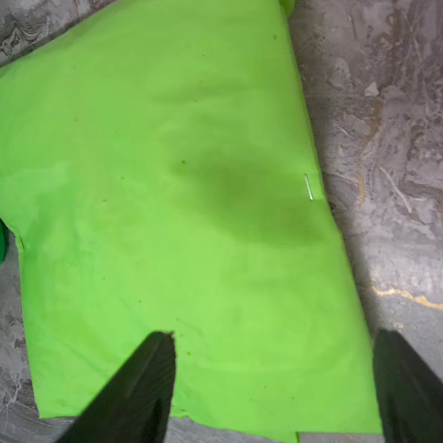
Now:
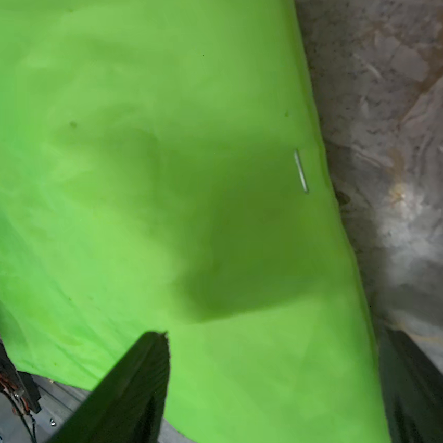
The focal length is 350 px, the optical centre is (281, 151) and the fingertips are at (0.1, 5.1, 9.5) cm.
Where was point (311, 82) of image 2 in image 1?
[313, 136]
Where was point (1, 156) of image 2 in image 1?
[114, 191]
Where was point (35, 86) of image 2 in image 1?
[163, 141]
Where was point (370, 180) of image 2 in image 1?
[346, 192]
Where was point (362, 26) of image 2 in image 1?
[336, 109]
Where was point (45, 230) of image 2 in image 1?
[132, 244]
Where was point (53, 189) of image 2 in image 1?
[161, 203]
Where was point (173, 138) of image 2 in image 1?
[239, 168]
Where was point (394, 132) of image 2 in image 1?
[357, 163]
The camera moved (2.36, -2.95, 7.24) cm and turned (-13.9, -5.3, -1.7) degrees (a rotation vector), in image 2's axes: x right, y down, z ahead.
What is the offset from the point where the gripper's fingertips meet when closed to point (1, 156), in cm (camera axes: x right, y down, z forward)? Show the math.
In image 1: (114, 191)
Lens distortion: small
With the camera's turn undone = (114, 191) rotated by (13.9, 5.3, 1.7) degrees = (152, 101)
Parallax in x = 152 - 1 = 151 px
Pixels from centre = 152 - 281 = -129 px
Depth = (focal length * move right - pixels from centre * move ahead) / parallax = (350 * 2.36 - (-129) * 7.24) / 151 = (826 - (-933.96)) / 151 = 1759.96 / 151 = 11.7 cm
Right of the camera = (x - centre x) * depth / focal length = (1 - 281) * 11.7 / 350 = -9.4 cm
Down from the camera = (y - centre y) * depth / focal length = (156 - 151) * 11.7 / 350 = 0.2 cm
From the fingertips = (right, down, depth) - fingertips = (-9.4, 0.2, 11.7) - (0.1, 5.1, 9.5) = (-9.5, -4.9, 2.2) cm
Between the fingers? no
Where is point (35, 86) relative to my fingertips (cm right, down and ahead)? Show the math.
In image 1: (163, 141)
Lens distortion: small
With the camera's turn undone = (163, 141) rotated by (13.9, 5.3, 1.7) degrees = (196, 52)
Parallax in x = 196 - 35 = 161 px
Pixels from centre = 196 - 281 = -85 px
Depth = (focal length * move right - pixels from centre * move ahead) / parallax = (350 * 2.36 - (-85) * 7.24) / 161 = (826 - (-615.4)) / 161 = 1441.4 / 161 = 9.0 cm
Right of the camera = (x - centre x) * depth / focal length = (35 - 281) * 9.0 / 350 = -6.3 cm
Down from the camera = (y - centre y) * depth / focal length = (86 - 151) * 9.0 / 350 = -1.7 cm
From the fingertips = (right, down, depth) - fingertips = (-6.3, -1.7, 9.0) - (0.1, 5.1, 9.5) = (-6.4, -6.8, -0.5) cm
Between the fingers? no
